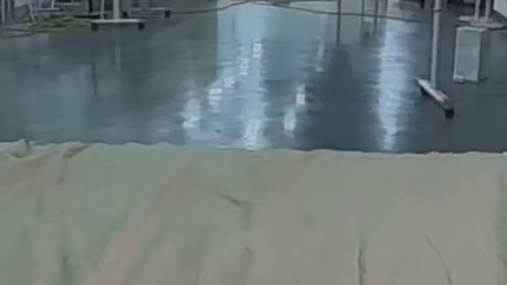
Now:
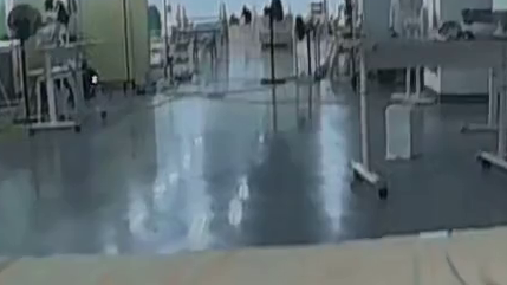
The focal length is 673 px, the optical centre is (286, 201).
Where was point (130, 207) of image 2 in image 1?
[186, 107]
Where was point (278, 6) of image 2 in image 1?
out of view
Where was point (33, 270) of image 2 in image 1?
[107, 158]
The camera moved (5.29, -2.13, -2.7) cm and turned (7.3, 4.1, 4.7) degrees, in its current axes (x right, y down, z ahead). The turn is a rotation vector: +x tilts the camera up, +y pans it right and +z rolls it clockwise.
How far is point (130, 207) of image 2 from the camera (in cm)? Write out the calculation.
Match in image 1: (186, 107)
Lens distortion: small
With the camera's turn undone = (186, 107) rotated by (-7.3, -4.1, -4.7) degrees = (133, 203)
Disparity in y = 203 - 207 = -4 px, too small to triangulate
Depth ≈ 340.8 cm
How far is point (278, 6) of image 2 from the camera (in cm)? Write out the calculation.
Match in image 1: out of view, so can't triangulate
Depth ≈ 696.4 cm
